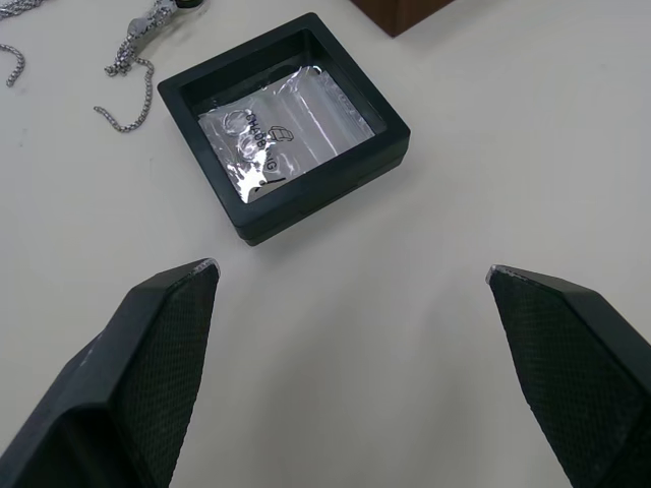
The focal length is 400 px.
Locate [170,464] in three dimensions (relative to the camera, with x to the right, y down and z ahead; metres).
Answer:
(-0.027, 0.039, 0.071)

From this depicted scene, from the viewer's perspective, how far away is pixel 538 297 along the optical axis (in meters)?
0.08

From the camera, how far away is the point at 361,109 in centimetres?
14.8

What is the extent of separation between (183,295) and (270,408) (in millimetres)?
50

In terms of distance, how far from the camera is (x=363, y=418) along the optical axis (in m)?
0.11

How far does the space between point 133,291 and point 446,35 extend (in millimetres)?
167

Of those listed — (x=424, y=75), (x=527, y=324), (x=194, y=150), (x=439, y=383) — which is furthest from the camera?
(x=424, y=75)

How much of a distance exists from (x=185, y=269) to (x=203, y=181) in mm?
72

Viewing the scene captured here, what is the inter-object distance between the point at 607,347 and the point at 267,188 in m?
0.11

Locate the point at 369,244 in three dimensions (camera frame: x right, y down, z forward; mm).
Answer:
(16, 0, 140)

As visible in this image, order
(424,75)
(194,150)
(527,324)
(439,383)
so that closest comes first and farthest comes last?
(527,324) < (439,383) < (194,150) < (424,75)

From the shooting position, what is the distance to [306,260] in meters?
0.14

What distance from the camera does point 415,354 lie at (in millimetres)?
119

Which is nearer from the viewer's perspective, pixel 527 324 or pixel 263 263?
pixel 527 324

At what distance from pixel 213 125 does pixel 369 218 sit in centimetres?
6.8

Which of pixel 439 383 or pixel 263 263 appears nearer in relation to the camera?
pixel 439 383

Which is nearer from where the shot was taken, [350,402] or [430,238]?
[350,402]

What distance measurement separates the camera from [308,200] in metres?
0.14

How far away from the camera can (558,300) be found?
73 millimetres

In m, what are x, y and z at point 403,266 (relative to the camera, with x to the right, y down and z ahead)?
(0.027, 0.008, 0.136)

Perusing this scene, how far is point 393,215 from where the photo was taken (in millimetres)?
144

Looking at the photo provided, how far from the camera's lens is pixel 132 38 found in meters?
0.17

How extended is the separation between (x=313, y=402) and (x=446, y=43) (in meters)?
0.15
